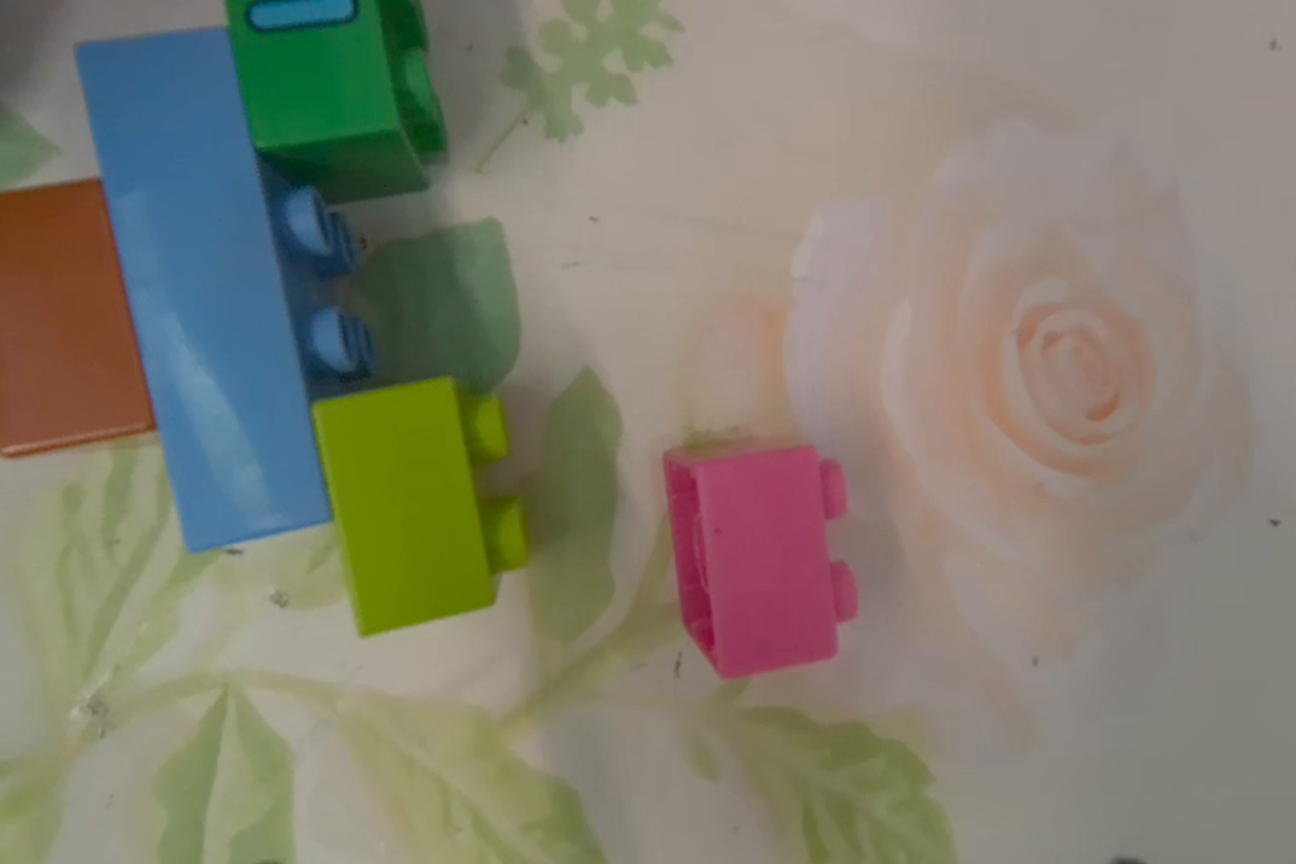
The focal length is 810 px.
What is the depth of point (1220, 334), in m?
0.17
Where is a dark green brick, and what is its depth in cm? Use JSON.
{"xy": [310, 38], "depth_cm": 11.3}
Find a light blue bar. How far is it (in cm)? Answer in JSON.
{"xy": [193, 291], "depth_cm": 11.1}
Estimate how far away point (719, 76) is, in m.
0.15
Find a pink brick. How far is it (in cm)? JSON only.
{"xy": [762, 558], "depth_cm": 12.9}
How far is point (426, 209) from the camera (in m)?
0.14
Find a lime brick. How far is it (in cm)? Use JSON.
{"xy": [404, 502], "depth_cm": 11.7}
